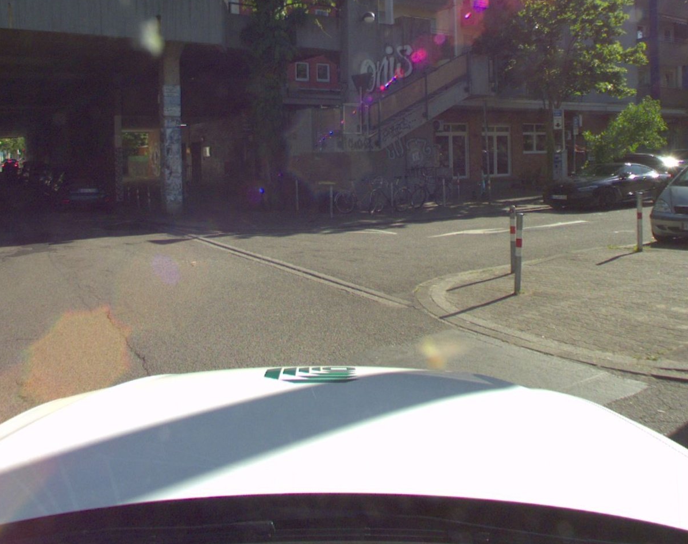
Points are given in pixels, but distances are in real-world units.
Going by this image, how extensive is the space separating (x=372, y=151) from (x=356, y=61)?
289cm

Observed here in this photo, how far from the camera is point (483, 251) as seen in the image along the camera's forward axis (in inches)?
385

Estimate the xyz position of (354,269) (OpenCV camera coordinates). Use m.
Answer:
(0.14, -0.07, 8.36)

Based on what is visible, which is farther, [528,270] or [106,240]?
[106,240]

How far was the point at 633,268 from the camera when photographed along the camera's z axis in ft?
25.4

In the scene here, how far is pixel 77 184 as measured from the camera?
18152mm

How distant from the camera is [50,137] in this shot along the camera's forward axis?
138ft

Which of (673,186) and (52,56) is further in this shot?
(52,56)

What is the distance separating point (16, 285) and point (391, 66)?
1352 centimetres

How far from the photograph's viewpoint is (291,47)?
15.9 metres

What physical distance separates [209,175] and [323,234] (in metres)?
16.9

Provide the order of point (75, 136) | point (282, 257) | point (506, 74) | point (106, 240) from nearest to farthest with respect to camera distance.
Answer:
point (282, 257), point (106, 240), point (506, 74), point (75, 136)

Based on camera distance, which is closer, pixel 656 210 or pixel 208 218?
pixel 656 210

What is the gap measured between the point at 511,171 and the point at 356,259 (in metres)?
21.4

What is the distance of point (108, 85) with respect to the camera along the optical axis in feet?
70.6

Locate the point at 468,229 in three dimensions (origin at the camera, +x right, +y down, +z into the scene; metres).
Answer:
(2.74, -0.98, 12.72)

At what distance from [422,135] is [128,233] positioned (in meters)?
10.3

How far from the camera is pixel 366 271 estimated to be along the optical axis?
8.10 metres

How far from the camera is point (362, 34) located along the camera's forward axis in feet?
55.0

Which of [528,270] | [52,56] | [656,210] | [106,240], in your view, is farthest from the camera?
[52,56]

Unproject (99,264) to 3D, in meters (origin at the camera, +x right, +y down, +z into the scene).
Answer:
(-4.08, -0.12, 9.15)

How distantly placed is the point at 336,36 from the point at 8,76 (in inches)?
532

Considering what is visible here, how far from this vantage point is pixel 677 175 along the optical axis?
34.3 ft
